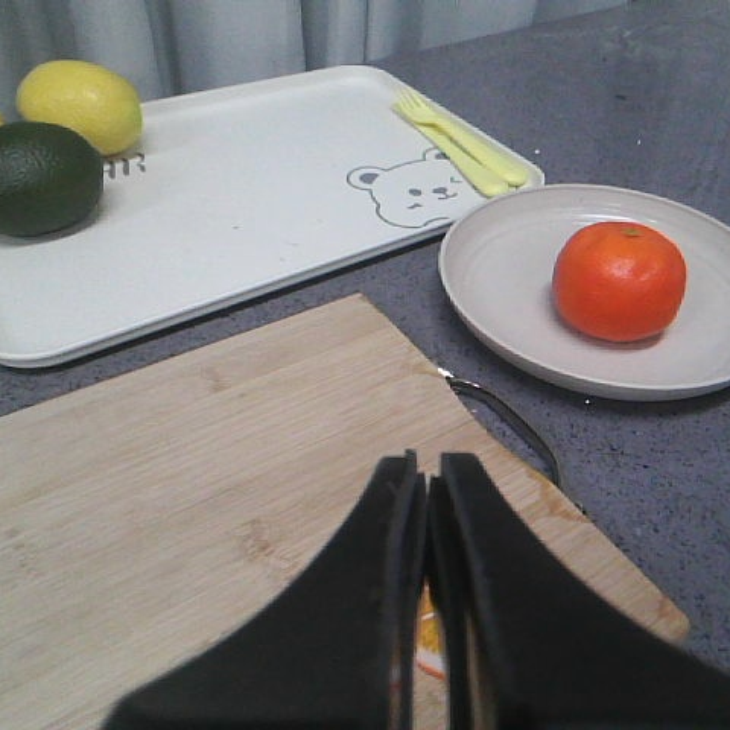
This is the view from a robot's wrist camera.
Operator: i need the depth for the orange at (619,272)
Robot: That's 385mm.
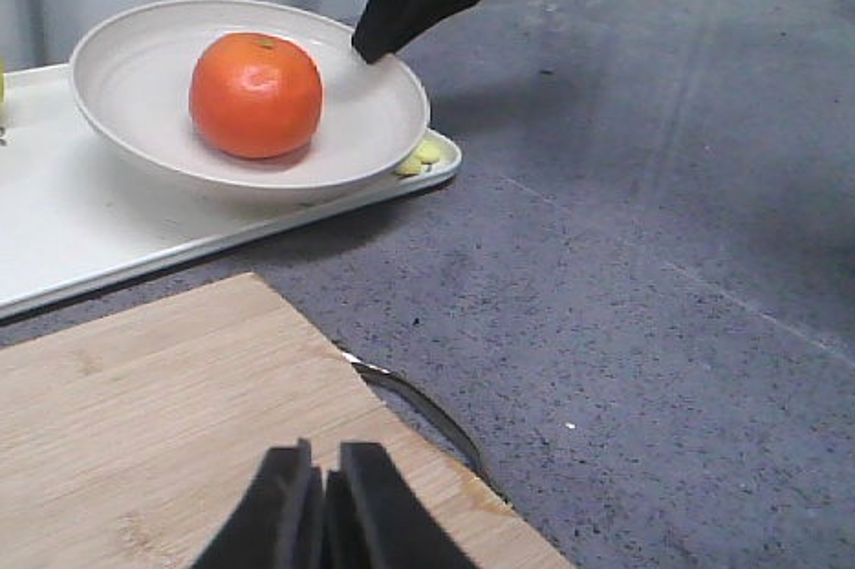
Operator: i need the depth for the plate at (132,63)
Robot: That's 530mm.
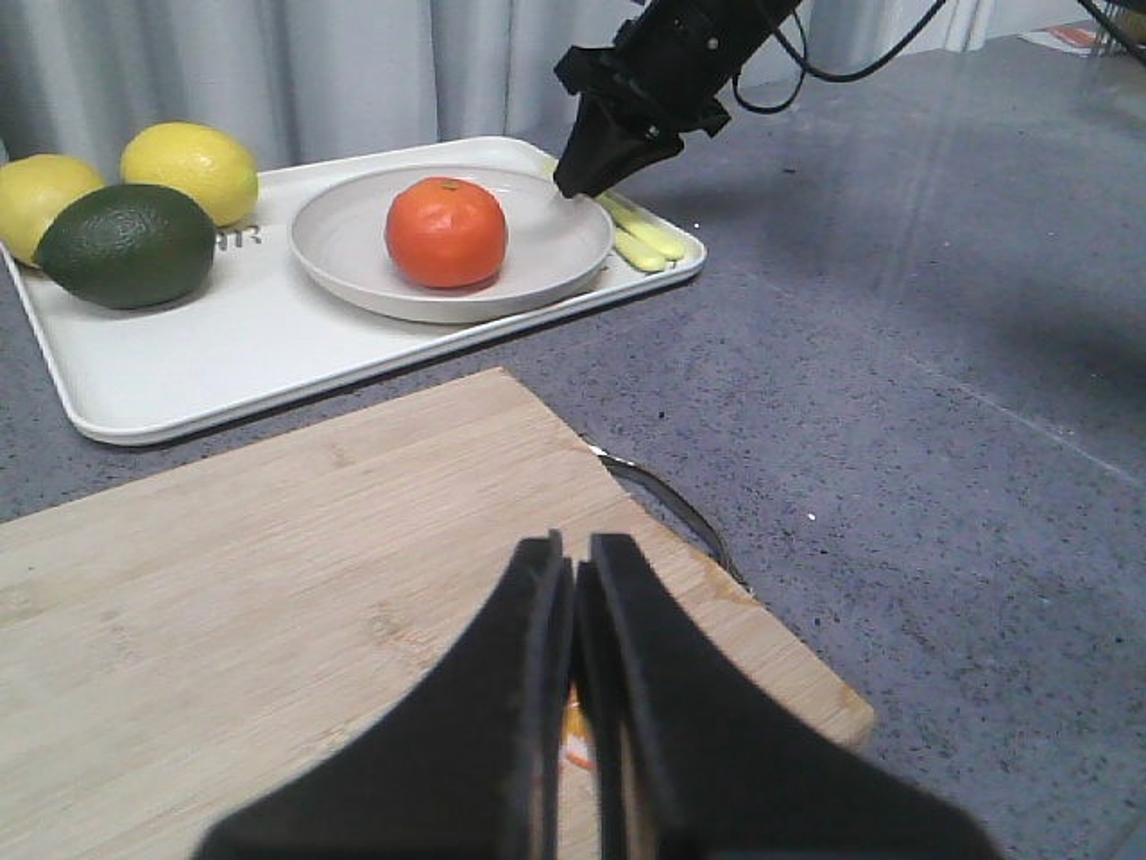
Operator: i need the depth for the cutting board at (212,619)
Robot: That's 307mm.
